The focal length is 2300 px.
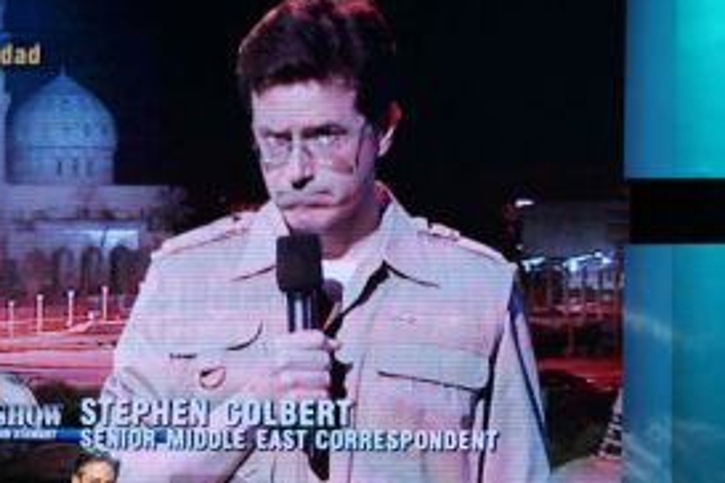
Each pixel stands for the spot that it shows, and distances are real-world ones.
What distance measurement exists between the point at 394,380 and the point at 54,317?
1793 mm

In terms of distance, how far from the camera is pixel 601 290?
11273 millimetres

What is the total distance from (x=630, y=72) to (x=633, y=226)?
79 centimetres

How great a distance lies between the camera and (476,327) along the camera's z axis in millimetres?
11387

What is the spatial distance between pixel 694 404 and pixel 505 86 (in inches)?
74.2

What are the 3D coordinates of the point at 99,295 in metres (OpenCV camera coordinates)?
(-1.33, 0.28, 11.82)

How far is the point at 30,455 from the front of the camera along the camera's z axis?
11.8 m

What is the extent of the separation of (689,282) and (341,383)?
6.06 ft

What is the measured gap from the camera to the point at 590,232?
11271 mm

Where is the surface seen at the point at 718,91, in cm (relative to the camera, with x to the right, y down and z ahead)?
(180, -76, 1161)

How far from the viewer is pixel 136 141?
11.7 m

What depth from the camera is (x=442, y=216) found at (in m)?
11.4

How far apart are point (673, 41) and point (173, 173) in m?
2.60

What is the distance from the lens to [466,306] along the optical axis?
37.4 ft

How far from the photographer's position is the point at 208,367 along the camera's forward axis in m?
11.6

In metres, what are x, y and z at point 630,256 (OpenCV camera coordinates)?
(1.35, 0.07, 11.52)

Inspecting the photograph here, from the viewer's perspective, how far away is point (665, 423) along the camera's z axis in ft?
37.6

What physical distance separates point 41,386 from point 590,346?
281cm
